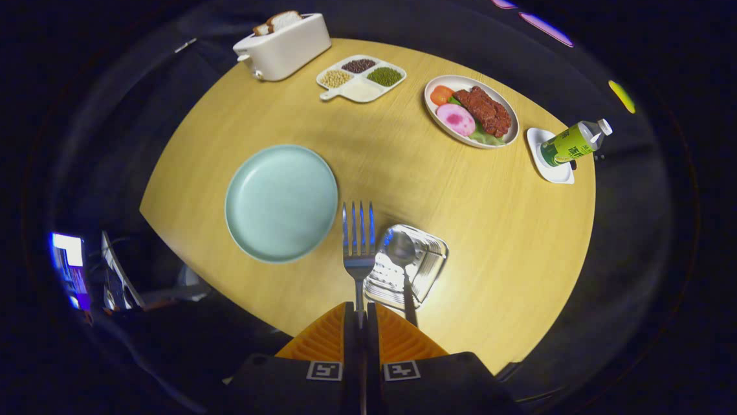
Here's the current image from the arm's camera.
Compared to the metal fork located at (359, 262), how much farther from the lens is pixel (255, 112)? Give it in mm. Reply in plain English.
Taking the metal fork located at (359, 262) as the reference, pixel (255, 112) is farther away by 226 mm.
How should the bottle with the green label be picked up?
It should be grasped gently but firmly around its body and kept upright to avoid spilling any contents.
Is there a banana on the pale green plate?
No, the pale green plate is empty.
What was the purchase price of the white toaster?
The purchase price of the toaster cannot be determined from the photo.
